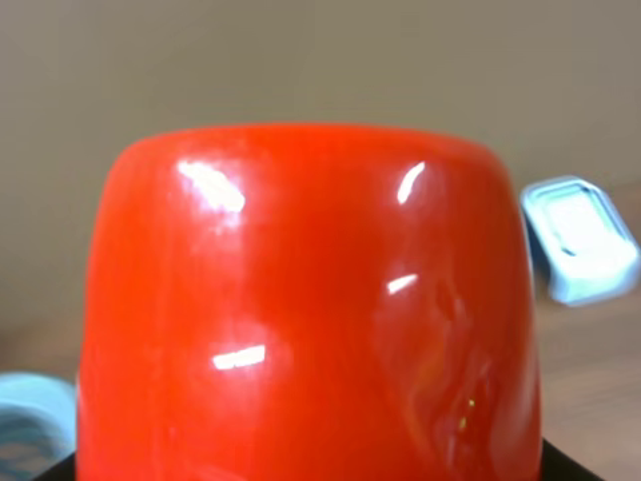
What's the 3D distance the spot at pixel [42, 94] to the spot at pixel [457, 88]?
About 403 millimeters.
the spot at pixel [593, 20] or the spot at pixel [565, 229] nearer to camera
The spot at pixel [593, 20].
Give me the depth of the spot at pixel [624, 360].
About 461 millimeters.
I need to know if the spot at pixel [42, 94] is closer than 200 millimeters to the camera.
No.
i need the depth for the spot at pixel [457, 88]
About 460 millimeters.
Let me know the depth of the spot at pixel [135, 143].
About 437 millimeters.
